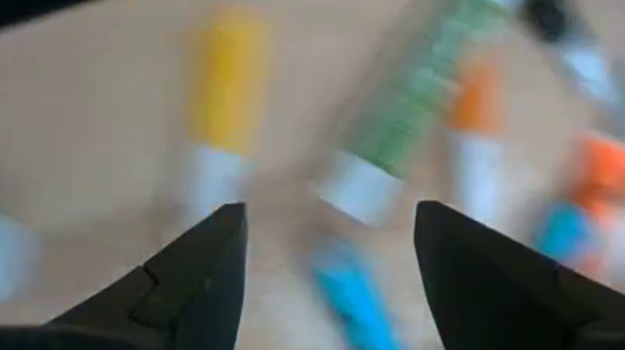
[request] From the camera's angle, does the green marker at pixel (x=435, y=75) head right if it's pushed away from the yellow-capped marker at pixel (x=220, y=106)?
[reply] yes
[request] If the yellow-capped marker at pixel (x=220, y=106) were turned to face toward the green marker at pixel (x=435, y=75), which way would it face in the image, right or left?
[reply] right
